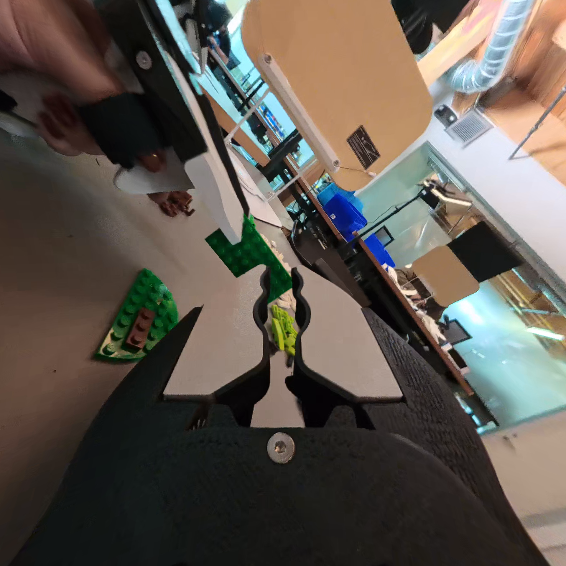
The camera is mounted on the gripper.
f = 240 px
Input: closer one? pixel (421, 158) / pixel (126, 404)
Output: Pixel (126, 404).
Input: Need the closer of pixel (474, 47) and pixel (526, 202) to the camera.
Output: Pixel (474, 47).
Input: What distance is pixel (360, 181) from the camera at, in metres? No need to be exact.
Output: 0.5 m.
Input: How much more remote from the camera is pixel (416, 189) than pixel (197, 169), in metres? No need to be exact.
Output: 3.5 m.
